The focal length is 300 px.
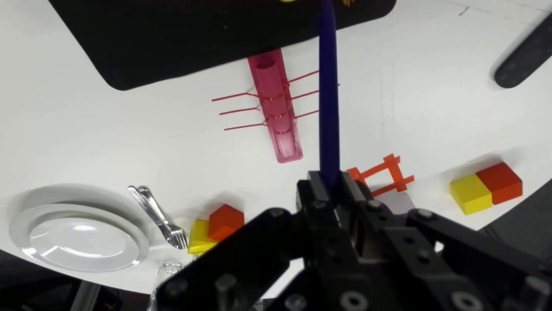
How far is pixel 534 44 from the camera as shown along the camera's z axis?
0.388 m

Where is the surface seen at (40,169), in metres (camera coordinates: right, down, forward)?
(-0.368, 0.022, 0.469)

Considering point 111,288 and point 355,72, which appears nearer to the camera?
point 355,72

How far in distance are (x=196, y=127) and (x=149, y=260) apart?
15.78 inches

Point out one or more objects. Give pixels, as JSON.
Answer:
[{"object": "long dark blue pen", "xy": [328, 107]}]

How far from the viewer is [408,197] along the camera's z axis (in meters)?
0.585

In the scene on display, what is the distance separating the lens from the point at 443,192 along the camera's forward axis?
59.7 centimetres

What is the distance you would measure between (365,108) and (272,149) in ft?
0.515

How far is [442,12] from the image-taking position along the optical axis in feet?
1.176

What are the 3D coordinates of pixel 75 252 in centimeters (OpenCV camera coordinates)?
(-40.3, 19.9, 60.7)

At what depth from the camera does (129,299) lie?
2397mm

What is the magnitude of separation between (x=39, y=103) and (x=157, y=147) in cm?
15.8

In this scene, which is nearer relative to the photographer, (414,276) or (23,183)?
(414,276)

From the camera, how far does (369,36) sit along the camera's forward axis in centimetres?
37.1

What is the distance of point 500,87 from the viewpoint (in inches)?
17.18

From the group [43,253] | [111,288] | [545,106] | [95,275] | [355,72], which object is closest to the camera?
[355,72]

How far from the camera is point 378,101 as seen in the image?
437mm

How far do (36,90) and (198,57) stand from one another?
0.709ft
